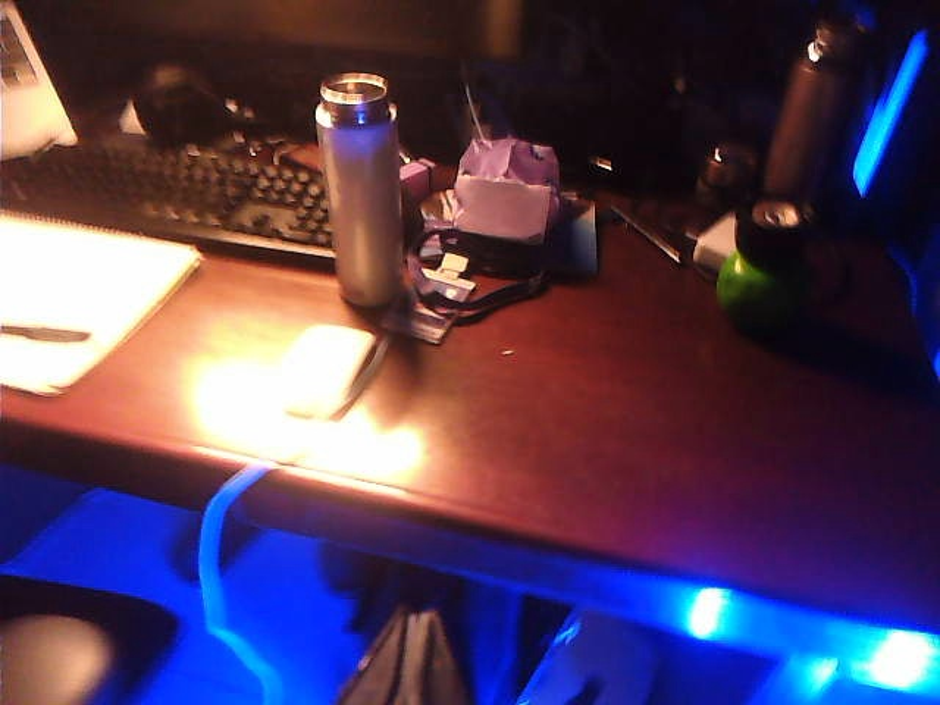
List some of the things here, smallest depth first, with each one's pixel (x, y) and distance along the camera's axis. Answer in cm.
- metal bottle: [356, 122], 54.1 cm
- pen: [49, 334], 58.9 cm
- green round bottle: [763, 287], 59.9 cm
- spiral notebook: [55, 273], 66.1 cm
- black headphones: [492, 256], 71.2 cm
- metal bottle: [820, 97], 71.4 cm
- black keyboard: [244, 204], 74.5 cm
- pen: [658, 240], 76.5 cm

